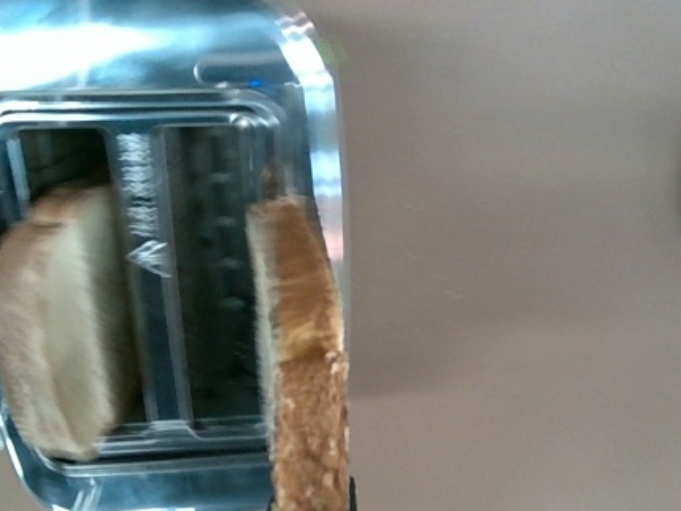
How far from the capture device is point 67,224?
236mm

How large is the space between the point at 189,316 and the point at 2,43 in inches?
4.83

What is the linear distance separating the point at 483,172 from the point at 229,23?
0.257 meters

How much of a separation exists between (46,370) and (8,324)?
21 millimetres

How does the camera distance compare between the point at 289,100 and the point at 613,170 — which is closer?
the point at 289,100

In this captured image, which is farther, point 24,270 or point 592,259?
point 592,259

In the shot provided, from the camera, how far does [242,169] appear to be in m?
0.248

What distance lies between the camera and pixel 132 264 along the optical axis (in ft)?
0.823

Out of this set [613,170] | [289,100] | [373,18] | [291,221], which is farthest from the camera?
[613,170]

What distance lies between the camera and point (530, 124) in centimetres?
42.9

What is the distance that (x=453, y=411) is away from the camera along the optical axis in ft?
1.635

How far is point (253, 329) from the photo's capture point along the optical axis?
0.274 metres

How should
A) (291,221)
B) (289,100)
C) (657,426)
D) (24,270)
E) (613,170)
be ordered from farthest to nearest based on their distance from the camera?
1. (657,426)
2. (613,170)
3. (289,100)
4. (24,270)
5. (291,221)

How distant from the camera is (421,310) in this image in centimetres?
46.7

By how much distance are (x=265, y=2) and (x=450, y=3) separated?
0.701 feet

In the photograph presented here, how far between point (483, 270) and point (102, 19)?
32.2 centimetres

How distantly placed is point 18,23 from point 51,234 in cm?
7.4

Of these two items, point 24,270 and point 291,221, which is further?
point 24,270

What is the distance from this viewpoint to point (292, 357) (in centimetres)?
11.8

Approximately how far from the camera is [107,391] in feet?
0.864

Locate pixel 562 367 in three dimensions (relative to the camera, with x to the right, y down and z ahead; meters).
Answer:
(0.181, 0.091, 0.493)

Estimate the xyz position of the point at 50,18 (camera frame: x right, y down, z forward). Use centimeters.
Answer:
(-10.1, -8.2, 21.8)

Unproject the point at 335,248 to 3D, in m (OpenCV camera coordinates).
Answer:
(-0.002, -0.003, 0.265)
